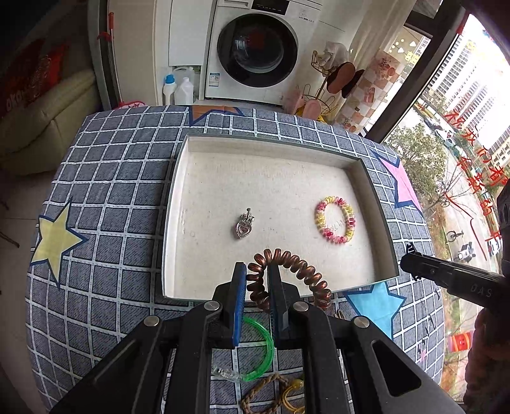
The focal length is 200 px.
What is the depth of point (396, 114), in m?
0.831
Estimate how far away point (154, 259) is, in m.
0.196
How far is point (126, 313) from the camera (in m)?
0.161
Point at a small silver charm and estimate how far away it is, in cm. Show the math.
Position in the image: (243, 227)
Opposite edges: (238, 237), (250, 213)
Apparent size = √((250 - 238)² + (237 - 213)²) = 27 px
Actual size ≈ 3.3 cm
Depth = focal length × actual size / apparent size = 200 × 3.3 / 27 = 24.4 cm
